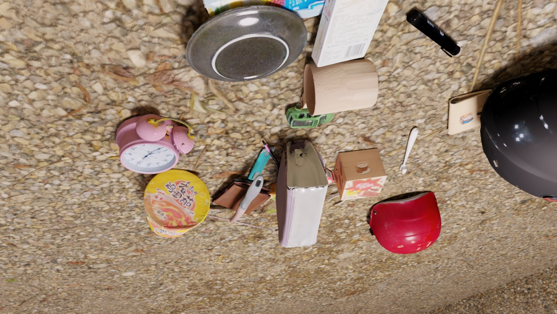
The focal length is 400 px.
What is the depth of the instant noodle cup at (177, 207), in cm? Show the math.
Edges: (176, 169), (176, 236)
Physical size: about 14.8 cm
Size in pixels = 236 - 169 = 67 px
Distance from the camera = focal length * physical size / size in pixels = 400 * 14.8 / 67 = 88.4 cm
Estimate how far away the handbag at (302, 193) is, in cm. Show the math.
Edges: (302, 140), (302, 246)
Physical size: about 22.6 cm
Size in pixels = 246 - 140 = 106 px
Distance from the camera = focal length * physical size / size in pixels = 400 * 22.6 / 106 = 85.3 cm
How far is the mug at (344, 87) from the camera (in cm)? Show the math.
Edges: (303, 87), (378, 87)
Physical size: about 12.7 cm
Size in pixels = 378 - 303 = 75 px
Distance from the camera = focal length * physical size / size in pixels = 400 * 12.7 / 75 = 67.7 cm
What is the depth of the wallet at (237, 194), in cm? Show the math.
Edges: (212, 202), (270, 188)
Physical size: about 14.4 cm
Size in pixels = sqrt((270 - 212)^2 + (202 - 188)^2) = 60 px
Distance from the camera = focal length * physical size / size in pixels = 400 * 14.4 / 60 = 96.0 cm
